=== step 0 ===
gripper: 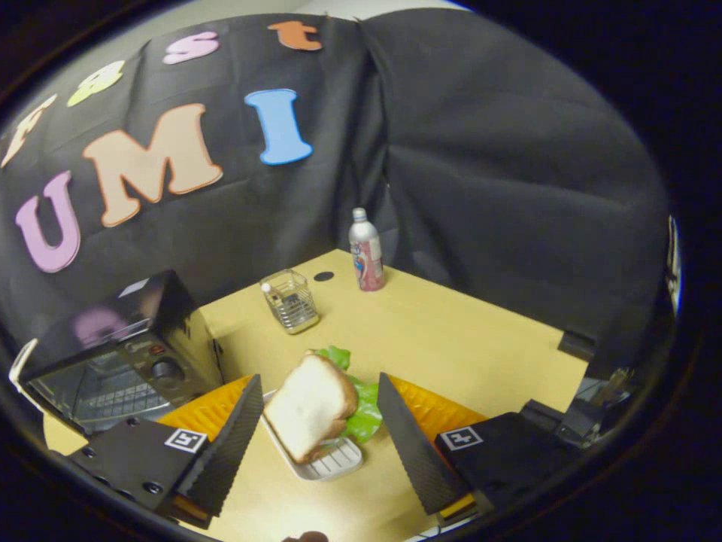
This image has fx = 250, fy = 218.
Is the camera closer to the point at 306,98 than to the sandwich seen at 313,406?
no
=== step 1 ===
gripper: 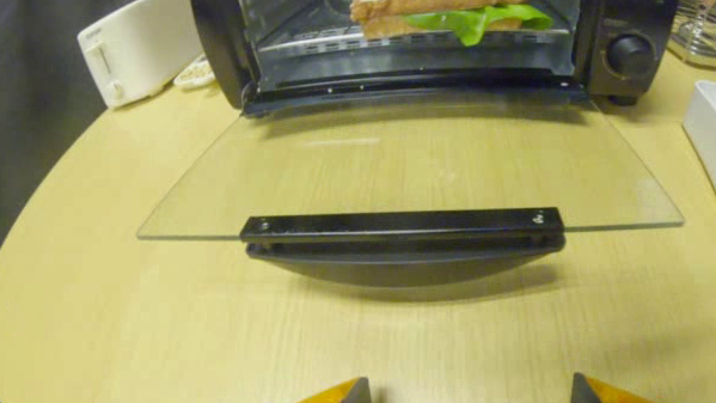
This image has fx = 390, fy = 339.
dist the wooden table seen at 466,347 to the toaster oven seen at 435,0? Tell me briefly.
Looks like 0.246 m.
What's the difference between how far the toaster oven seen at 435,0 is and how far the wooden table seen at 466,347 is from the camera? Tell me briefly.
Around 0.069 m deeper.
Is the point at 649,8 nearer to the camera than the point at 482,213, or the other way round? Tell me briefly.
I'd say the point at 482,213.
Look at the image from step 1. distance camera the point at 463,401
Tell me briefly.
0.146 m from the camera.
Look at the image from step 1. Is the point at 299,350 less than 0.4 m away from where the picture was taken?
yes
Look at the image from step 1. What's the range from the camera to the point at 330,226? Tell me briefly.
It's about 0.156 m away.
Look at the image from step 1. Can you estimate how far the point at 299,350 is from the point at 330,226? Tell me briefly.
I'd say 0.078 m.
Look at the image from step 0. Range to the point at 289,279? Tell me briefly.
Looks like 0.408 m.
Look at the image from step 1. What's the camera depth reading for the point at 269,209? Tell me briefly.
That's 0.248 m.
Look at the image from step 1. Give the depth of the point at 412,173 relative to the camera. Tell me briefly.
Estimated at 0.245 m.
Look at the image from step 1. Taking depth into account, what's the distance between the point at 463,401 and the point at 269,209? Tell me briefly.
I'd say 0.170 m.
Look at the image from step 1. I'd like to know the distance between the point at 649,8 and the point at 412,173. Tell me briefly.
About 0.215 m.
